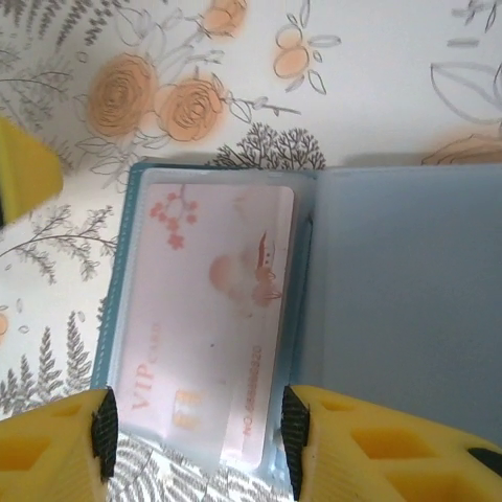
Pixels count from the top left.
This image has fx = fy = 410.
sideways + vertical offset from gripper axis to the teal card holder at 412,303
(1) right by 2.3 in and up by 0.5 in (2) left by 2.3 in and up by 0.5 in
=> (1) right by 2.3 in and up by 0.5 in
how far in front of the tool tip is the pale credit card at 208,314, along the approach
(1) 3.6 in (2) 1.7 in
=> (2) 1.7 in
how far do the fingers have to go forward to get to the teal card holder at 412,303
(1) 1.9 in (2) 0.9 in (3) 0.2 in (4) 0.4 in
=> (2) 0.9 in
